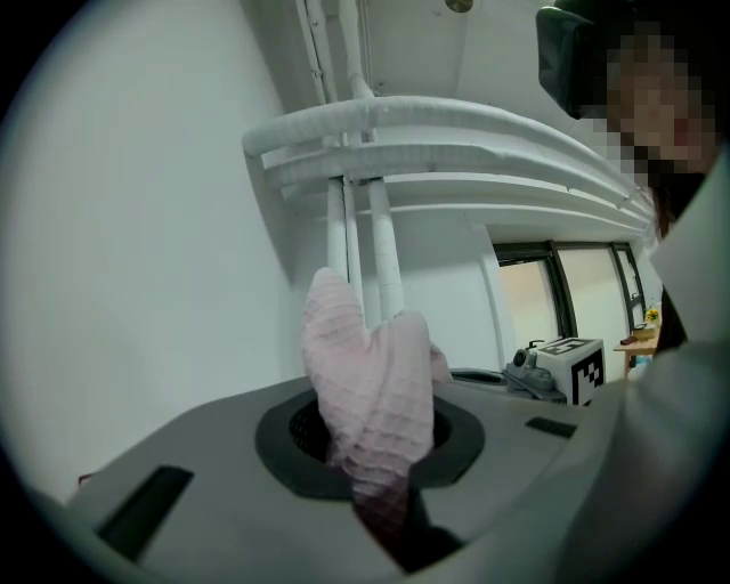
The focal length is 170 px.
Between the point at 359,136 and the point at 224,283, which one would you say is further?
the point at 359,136

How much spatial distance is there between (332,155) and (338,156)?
0.026 m

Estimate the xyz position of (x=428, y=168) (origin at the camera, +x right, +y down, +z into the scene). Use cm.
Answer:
(28.8, -56.1, 67.8)

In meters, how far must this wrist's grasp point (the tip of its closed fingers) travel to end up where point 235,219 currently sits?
0.648

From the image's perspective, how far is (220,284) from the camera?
1.342 feet

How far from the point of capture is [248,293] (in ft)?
1.744

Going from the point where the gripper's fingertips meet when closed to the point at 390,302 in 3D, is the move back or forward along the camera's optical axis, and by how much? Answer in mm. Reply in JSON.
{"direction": "forward", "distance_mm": 471}

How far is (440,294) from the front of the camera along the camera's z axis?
0.825m

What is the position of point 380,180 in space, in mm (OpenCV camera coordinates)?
(67, -516, 740)

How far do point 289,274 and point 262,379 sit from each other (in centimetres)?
52.6

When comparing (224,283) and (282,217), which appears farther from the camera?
(282,217)

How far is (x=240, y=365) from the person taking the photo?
437 millimetres

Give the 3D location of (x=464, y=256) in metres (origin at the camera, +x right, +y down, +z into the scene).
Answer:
(0.544, -0.181, 0.867)

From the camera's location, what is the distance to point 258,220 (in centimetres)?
61.0

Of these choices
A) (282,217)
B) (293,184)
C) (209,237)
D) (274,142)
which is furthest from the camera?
(282,217)

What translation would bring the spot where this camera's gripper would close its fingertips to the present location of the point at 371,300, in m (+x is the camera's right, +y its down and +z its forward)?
(0.016, 0.004, 0.716)

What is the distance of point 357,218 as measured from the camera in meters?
0.961

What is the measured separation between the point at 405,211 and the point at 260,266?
830 millimetres

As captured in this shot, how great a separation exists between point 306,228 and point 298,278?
1.050ft

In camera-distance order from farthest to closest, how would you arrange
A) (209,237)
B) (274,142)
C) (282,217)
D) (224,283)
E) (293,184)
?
(282,217) > (293,184) > (274,142) > (224,283) > (209,237)

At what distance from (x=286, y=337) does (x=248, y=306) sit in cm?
29.6

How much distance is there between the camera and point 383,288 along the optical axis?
606mm

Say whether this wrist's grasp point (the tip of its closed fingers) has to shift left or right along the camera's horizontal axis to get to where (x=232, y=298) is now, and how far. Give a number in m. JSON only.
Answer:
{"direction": "left", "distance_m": 0.422}

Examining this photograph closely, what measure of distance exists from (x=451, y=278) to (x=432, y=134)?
38.03 inches

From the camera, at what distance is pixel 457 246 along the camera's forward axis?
2.903ft

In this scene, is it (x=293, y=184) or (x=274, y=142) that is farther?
(x=293, y=184)

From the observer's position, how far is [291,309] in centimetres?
83.7
